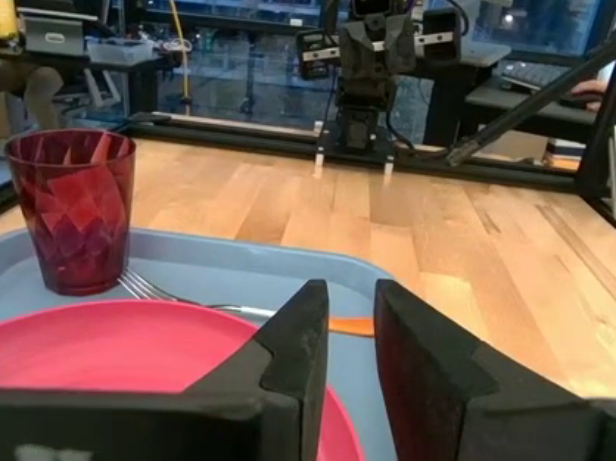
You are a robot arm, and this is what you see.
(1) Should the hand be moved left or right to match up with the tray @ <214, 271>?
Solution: left
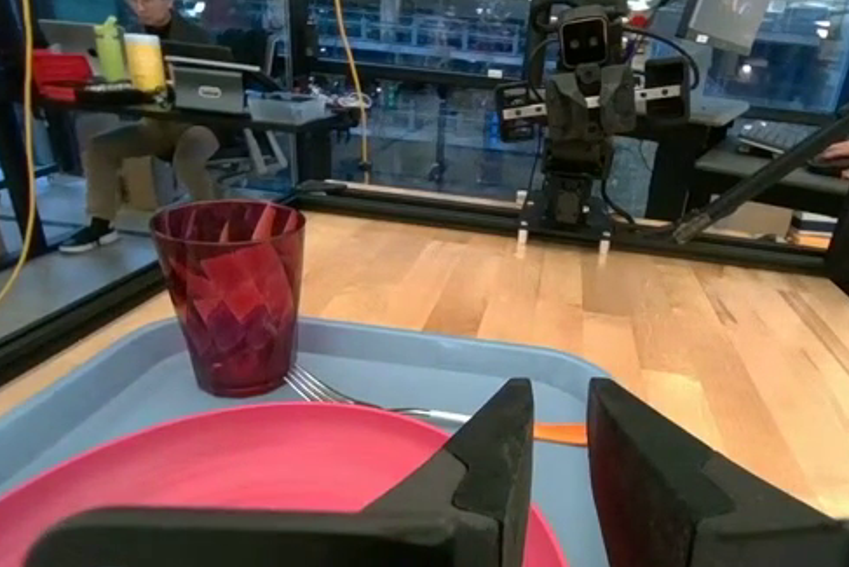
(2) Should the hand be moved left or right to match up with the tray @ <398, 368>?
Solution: left
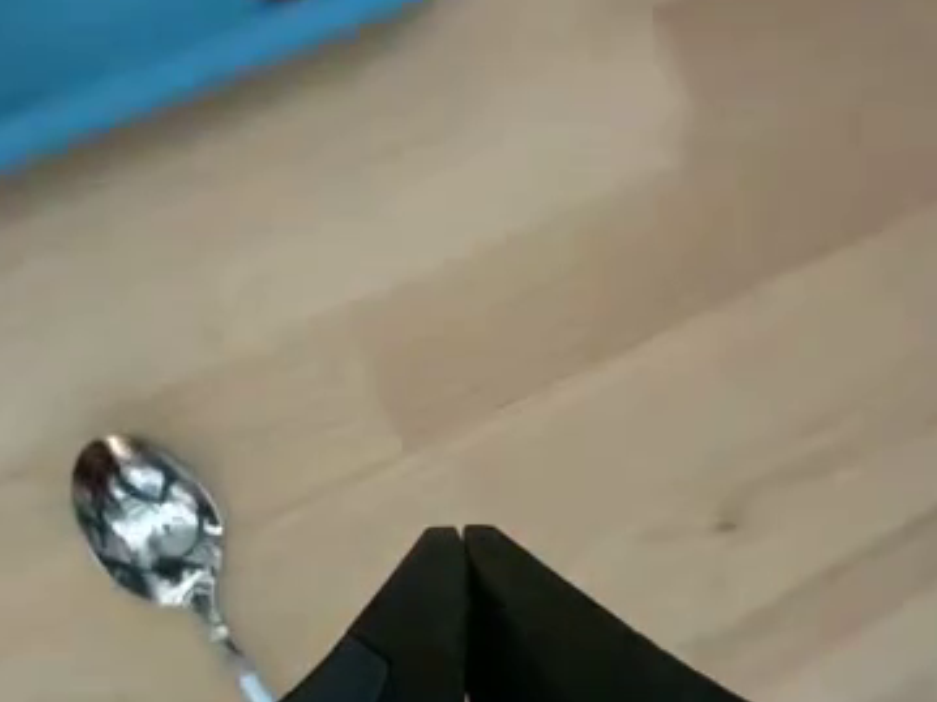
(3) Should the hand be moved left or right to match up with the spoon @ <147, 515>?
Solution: left
